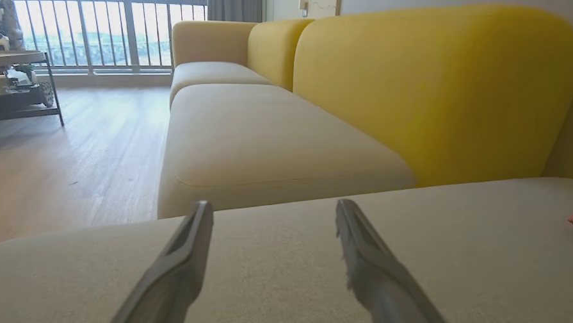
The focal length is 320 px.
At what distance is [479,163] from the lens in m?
0.709

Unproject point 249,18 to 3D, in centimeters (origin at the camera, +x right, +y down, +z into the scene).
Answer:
(-38.6, -147.9, 319.8)

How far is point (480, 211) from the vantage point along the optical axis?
432mm

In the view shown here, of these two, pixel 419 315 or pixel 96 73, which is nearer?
pixel 419 315

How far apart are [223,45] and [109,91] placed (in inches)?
47.56

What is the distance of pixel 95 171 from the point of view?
4.310 feet

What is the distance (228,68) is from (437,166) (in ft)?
5.137

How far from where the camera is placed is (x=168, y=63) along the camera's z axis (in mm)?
3244

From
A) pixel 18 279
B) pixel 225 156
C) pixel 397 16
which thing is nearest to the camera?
pixel 18 279

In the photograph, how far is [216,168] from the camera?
62.8 centimetres

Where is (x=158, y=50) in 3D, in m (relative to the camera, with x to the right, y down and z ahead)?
(-1.343, -1.163, 3.191)

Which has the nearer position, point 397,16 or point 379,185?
point 379,185

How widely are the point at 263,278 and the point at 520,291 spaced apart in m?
0.240

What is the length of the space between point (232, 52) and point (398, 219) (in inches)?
90.90

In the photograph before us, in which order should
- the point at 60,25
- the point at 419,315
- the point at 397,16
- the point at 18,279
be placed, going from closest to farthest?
the point at 419,315 → the point at 18,279 → the point at 397,16 → the point at 60,25

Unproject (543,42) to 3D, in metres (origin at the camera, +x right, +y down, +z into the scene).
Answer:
(0.515, -0.238, 0.627)

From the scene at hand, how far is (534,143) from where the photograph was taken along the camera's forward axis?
709 millimetres

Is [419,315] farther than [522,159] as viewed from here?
No

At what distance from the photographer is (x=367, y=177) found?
0.712m

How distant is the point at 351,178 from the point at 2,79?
2.589 m

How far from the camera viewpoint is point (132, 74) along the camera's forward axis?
315.1 centimetres

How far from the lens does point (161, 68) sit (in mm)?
3230

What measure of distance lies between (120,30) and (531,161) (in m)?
3.457
